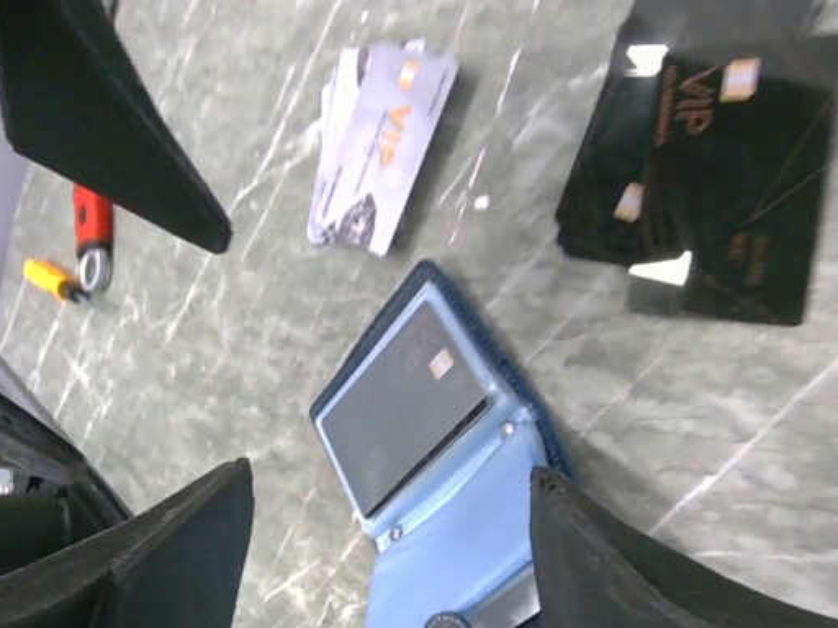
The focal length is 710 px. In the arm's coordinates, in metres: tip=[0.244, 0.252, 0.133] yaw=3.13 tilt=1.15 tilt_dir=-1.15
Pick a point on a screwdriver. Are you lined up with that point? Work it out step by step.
Screwdriver: at (95, 265)
Spot straight below the gripper: (644, 474)
Error right in the image ≈ -0.394 m
Error up in the image ≈ 0.144 m
Image right, in the arm's axes = (cos(yaw), sin(yaw)) = (cos(3.13), sin(3.13)) = (-1.000, 0.012)
Image up, in the arm's axes = (-sin(yaw), cos(yaw)) = (-0.012, -1.000)
Move = error right × image right + error up × image up = -0.394 × (-1.000, 0.012) + 0.144 × (-0.012, -1.000) = (0.392, -0.149) m
Goal = tip + move = (0.244, 0.252) + (0.392, -0.149) = (0.636, 0.103) m
Length of the move = √(0.392² + (-0.149)²) = 0.419 m
Lined up (within 0.02 m)? 0.419 ≥ 0.02, so no
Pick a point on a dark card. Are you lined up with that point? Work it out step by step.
Dark card: at (750, 94)
Spot straight below the gripper: (644, 474)
Error right in the image ≈ 0.043 m
Error up in the image ≈ 0.117 m
Image right, in the arm's axes = (cos(yaw), sin(yaw)) = (cos(3.13), sin(3.13)) = (-1.000, 0.012)
Image up, in the arm's axes = (-sin(yaw), cos(yaw)) = (-0.012, -1.000)
Move = error right × image right + error up × image up = 0.043 × (-1.000, 0.012) + 0.117 × (-0.012, -1.000) = (-0.044, -0.116) m
Goal = tip + move = (0.244, 0.252) + (-0.044, -0.116) = (0.200, 0.136) m
Length of the move = √((-0.044)² + (-0.116)²) = 0.124 m
Lined up (within 0.02 m)? 0.124 ≥ 0.02, so no
